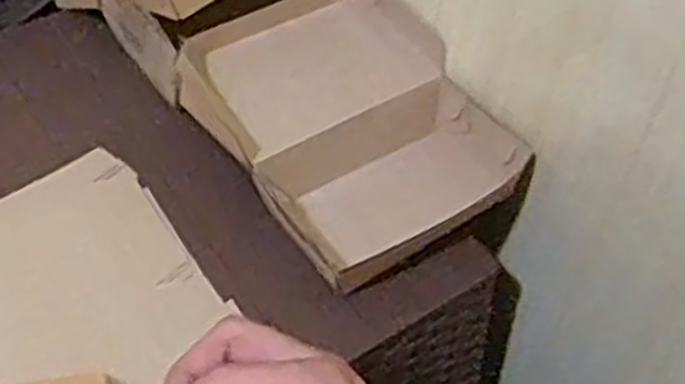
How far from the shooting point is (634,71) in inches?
22.14

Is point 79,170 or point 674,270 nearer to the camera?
point 674,270

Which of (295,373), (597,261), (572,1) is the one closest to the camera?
(295,373)

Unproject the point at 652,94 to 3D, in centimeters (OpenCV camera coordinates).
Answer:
(19.2, -6.0, 55.7)

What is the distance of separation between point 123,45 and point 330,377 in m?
0.467

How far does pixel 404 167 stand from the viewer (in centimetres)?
71.9

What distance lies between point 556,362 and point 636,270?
15.9 cm

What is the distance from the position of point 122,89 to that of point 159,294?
0.204 meters

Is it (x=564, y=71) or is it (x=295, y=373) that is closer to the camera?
(x=295, y=373)

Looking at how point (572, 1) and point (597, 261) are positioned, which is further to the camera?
point (597, 261)

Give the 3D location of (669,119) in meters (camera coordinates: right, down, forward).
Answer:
(0.201, -0.044, 0.552)

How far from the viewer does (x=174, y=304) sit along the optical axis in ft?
2.102

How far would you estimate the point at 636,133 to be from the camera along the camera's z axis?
0.584 metres

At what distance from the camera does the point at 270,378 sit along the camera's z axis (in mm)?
381

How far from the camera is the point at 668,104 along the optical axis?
549 millimetres

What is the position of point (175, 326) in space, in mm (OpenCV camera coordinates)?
(-116, 93, 629)

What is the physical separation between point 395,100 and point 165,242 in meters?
0.211

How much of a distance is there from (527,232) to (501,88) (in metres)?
0.123

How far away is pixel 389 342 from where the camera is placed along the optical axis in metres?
0.675

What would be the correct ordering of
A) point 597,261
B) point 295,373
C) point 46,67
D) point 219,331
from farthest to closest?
point 46,67, point 597,261, point 219,331, point 295,373

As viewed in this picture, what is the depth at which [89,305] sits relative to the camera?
25.47 inches

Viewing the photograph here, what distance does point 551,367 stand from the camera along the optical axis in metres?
0.782

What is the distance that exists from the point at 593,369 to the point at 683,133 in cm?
25.8
